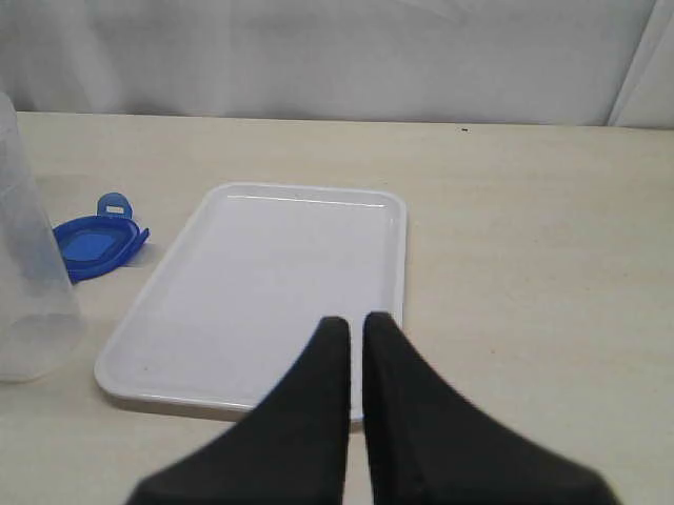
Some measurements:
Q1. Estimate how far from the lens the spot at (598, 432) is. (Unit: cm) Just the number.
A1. 32.1

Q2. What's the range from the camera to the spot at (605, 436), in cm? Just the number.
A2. 31.9

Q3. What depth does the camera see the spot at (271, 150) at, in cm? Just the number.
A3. 63.3

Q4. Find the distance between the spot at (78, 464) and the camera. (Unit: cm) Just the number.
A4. 30.4

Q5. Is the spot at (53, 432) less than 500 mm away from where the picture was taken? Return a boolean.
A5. True

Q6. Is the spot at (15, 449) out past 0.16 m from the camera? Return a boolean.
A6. True

